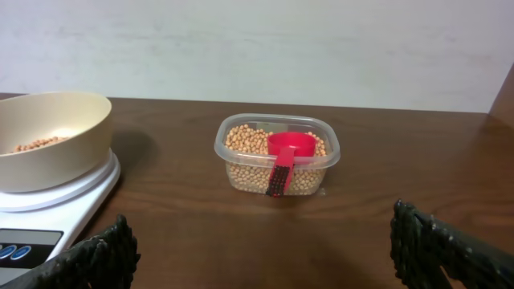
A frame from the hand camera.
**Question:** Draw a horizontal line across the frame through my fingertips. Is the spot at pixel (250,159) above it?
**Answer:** yes

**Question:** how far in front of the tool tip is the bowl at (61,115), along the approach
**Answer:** 282 mm

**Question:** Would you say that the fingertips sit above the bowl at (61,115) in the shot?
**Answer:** no

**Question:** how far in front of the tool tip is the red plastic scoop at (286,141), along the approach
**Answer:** 252 mm

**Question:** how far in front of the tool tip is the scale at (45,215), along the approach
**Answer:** 148 mm

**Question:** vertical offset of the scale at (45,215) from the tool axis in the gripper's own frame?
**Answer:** down: 116 mm

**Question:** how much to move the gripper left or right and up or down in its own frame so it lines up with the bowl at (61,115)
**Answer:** left: 281 mm / down: 47 mm

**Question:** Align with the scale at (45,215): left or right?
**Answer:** left

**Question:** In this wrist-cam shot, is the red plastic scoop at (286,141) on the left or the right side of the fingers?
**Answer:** right

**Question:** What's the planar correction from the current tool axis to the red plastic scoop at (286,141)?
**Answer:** right: 41 mm / down: 74 mm

